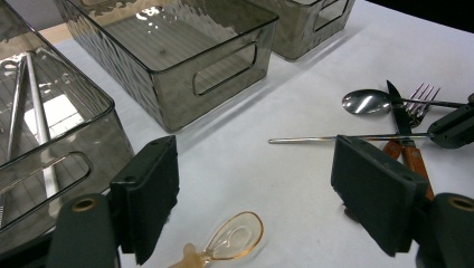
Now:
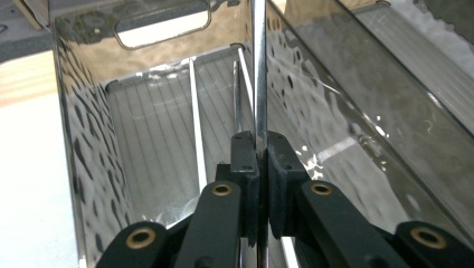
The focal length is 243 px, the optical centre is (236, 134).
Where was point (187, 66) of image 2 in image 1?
out of view
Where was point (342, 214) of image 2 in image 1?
on the gripper
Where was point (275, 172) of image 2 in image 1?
on the gripper
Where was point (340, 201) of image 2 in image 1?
on the gripper
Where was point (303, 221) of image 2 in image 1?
on the gripper
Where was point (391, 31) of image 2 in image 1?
[161, 23]
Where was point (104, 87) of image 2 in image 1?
out of view
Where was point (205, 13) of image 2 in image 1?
out of view
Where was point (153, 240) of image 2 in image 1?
on the gripper
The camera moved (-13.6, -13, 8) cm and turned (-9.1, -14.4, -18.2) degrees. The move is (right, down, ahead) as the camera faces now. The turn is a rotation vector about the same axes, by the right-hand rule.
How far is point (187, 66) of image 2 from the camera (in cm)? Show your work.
Same point in image 1: out of view, so can't triangulate
Depth by eye ≈ 25.0 cm
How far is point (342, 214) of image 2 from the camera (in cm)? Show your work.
Same point in image 1: it moves with the camera, so can't triangulate
Depth by eye ≈ 6.0 cm
